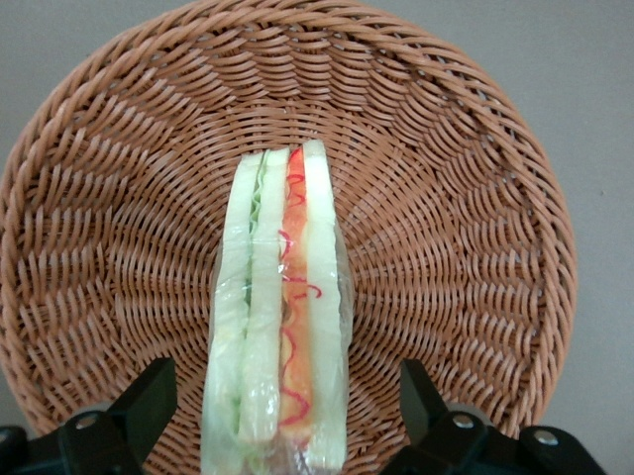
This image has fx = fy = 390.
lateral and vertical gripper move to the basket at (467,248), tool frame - right by 0.10m, up by 0.04m
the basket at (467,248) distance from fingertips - 0.13m
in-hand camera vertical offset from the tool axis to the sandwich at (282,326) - up by 0.03m
